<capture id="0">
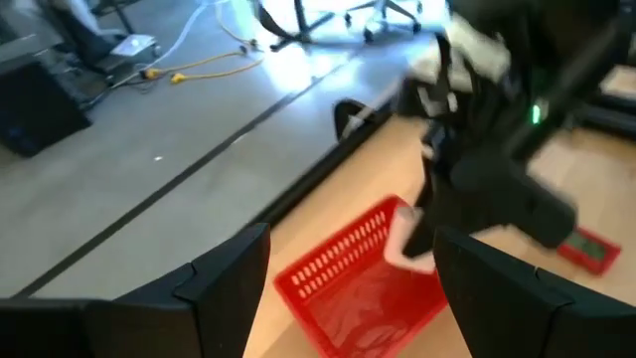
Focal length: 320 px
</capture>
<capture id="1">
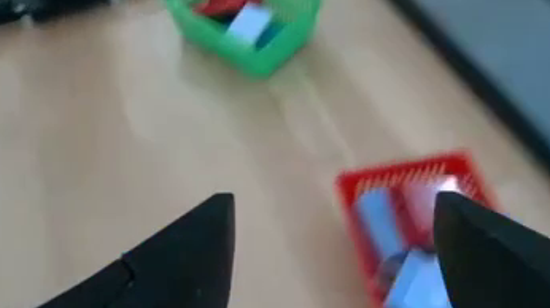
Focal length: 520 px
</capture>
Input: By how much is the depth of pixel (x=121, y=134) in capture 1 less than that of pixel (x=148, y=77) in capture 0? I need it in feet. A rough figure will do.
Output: 7 feet.
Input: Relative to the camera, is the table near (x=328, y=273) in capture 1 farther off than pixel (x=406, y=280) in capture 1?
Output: Yep.
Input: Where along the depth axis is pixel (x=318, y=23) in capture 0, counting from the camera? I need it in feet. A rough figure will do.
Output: 10 feet.
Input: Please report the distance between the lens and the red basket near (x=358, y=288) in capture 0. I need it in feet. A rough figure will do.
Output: 1 foot.
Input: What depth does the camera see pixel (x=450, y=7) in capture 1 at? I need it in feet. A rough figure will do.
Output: 6 feet.
